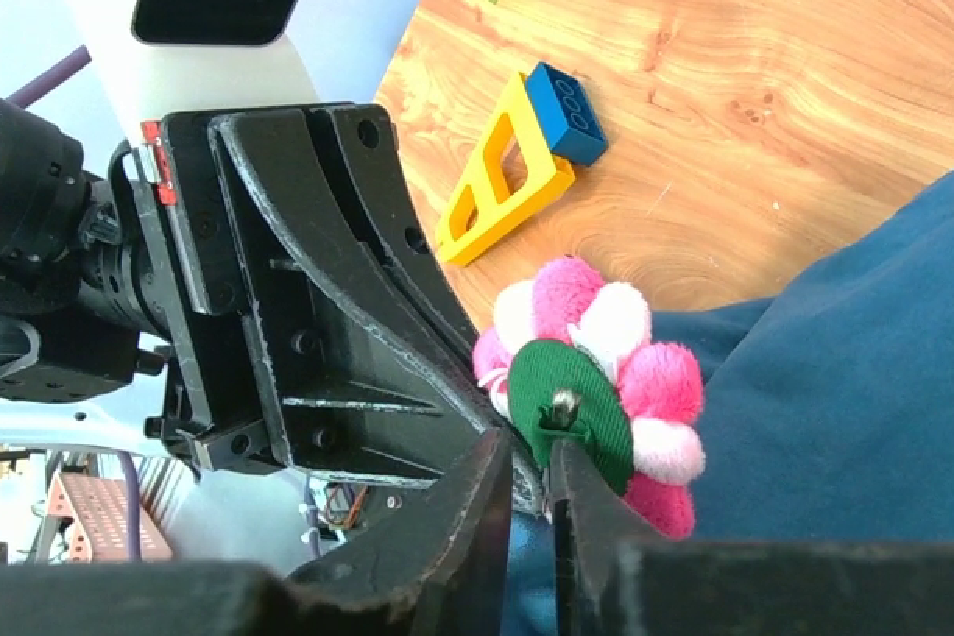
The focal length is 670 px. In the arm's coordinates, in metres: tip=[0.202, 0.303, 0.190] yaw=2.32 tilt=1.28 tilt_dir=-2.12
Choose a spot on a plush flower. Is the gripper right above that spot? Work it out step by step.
Plush flower: pixel (574, 309)
Going straight down, the gripper lands at: (836, 500)
Offset right in the picture ~ 0.017 m, ignoring height (the point only appears left of the landing spot because of the viewpoint)
Offset up in the picture ~ 0.026 m
Picture right, in the arm's axes = (cos(yaw), sin(yaw)) = (cos(2.32), sin(2.32)) = (-0.681, 0.732)
Picture up, in the arm's axes = (-sin(yaw), cos(yaw)) = (-0.732, -0.681)
Move = offset right * picture right + offset up * picture up = 0.017 * (-0.681, 0.732) + 0.026 * (-0.732, -0.681) = (-0.031, -0.005) m
Target = tip + move = (0.202, 0.303) + (-0.031, -0.005) = (0.171, 0.298) m
Length of the move = sqrt((-0.031)**2 + (-0.005)**2) = 0.031 m
Lined up (within 0.02 m)? 0.031 >= 0.02, so no
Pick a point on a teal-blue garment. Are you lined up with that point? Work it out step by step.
Teal-blue garment: pixel (918, 384)
Going straight down, the gripper lands at: (836, 500)
Offset right in the picture ~ 0.059 m
Offset up in the picture ~ 0.019 m
Picture right, in the arm's axes = (cos(yaw), sin(yaw)) = (cos(2.32), sin(2.32)) = (-0.681, 0.732)
Picture up, in the arm's axes = (-sin(yaw), cos(yaw)) = (-0.732, -0.681)
Move = offset right * picture right + offset up * picture up = 0.059 * (-0.681, 0.732) + 0.019 * (-0.732, -0.681) = (-0.054, 0.030) m
Target = tip + move = (0.202, 0.303) + (-0.054, 0.030) = (0.148, 0.333) m
Length of the move = sqrt((-0.054)**2 + 0.030**2) = 0.062 m
Lined up (within 0.02 m)? 0.062 >= 0.02, so no
